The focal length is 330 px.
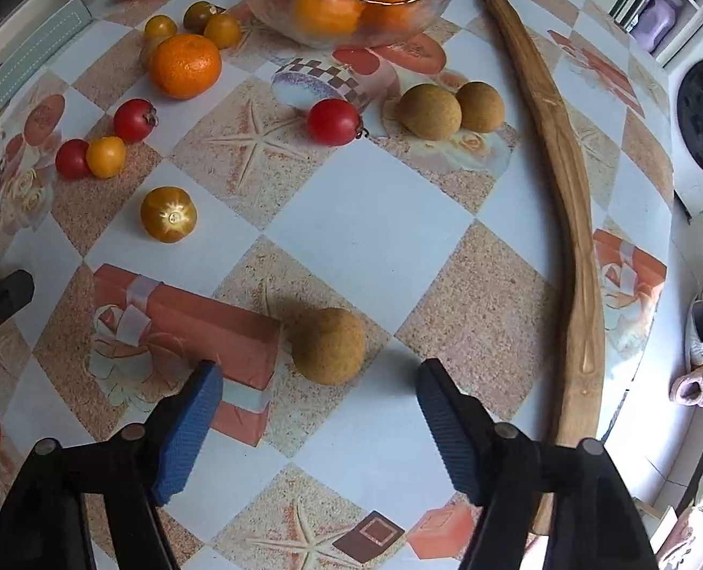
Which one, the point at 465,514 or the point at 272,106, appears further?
the point at 272,106

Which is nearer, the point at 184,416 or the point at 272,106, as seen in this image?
the point at 184,416

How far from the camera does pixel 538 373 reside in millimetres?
126

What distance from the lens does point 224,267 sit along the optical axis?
125mm

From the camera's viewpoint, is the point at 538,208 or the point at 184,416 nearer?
the point at 184,416

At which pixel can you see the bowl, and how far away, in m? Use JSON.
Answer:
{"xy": [342, 16], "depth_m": 0.107}

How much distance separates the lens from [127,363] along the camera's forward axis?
11.4 cm

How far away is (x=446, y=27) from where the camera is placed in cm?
15.9

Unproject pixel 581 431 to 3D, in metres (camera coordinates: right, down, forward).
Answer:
(0.107, 0.066, 0.113)

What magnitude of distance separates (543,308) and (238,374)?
133 mm

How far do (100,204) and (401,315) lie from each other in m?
0.151

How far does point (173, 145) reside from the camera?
0.432 ft

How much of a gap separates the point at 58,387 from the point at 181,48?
176 millimetres

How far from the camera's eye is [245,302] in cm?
12.3

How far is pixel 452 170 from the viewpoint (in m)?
0.139

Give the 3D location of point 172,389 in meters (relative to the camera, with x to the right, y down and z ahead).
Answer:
(-0.071, 0.043, 0.115)

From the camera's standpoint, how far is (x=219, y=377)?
0.362ft
